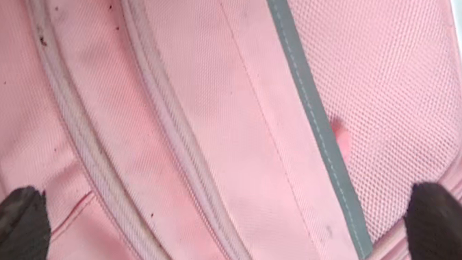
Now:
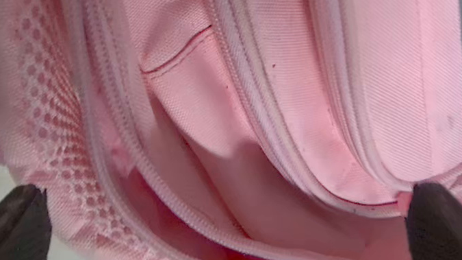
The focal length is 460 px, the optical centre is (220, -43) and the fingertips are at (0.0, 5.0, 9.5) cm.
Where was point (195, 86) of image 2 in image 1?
[84, 246]
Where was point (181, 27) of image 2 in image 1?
[65, 195]
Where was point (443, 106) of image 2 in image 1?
[320, 218]
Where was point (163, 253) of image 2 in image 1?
out of view
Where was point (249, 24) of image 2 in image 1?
[120, 186]
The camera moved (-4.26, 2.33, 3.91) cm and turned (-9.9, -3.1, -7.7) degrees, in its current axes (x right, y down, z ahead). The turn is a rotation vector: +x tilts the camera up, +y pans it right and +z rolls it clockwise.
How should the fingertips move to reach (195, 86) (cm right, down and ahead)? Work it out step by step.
Same point in image 1: (84, 246)
Lens distortion: small
Corrected for the turn = (84, 246) rotated by (9.9, 3.1, 7.7) degrees = (92, 125)
Disparity in x = 92 − 195 = -103 px
Pixels from centre = 92 − 220 = -128 px
Depth = (focal length × move right − pixels from centre × move ahead) ÷ disparity = (460 × (-4.26) − (-128) × 3.91) ÷ (-103) = (-1959.6 − (-500.48)) ÷ (-103) = -1459.12 ÷ (-103) = 14.2 cm
Right of the camera ≈ -0.8 cm
Down from the camera ≈ 3.7 cm
Offset = (right, down, depth) − fingertips = (-0.8, 3.7, 14.2) − (0.0, 5.0, 9.5) = (-0.8, -1.3, 4.7) cm
Would the fingertips close on that exact spot? no
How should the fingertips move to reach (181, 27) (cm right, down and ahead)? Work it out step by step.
Same point in image 1: (65, 195)
Lens distortion: small
Corrected for the turn = (65, 195) rotated by (9.9, 3.1, 7.7) degrees = (79, 80)
Disparity in x = 79 − 181 = -102 px
Pixels from centre = 79 − 220 = -141 px
Depth = (focal length × move right − pixels from centre × move ahead) ÷ disparity = (460 × (-4.26) − (-141) × 3.91) ÷ (-102) = (-1959.6 − (-551.31)) ÷ (-102) = -1408.29 ÷ (-102) = 13.8 cm
Right of the camera = (x − centre x) × depth ÷ focal length = (181 − 220) × 13.8 ÷ 460 = -1.2 cm
Down from the camera = (y − centre y) × depth ÷ focal length = (27 − (-43)) × 13.8 ÷ 460 = 2.1 cm
Offset = (right, down, depth) − fingertips = (-1.2, 2.1, 13.8) − (0.0, 5.0, 9.5) = (-1.2, -2.9, 4.3) cm
Would the fingertips close on that exact spot? no
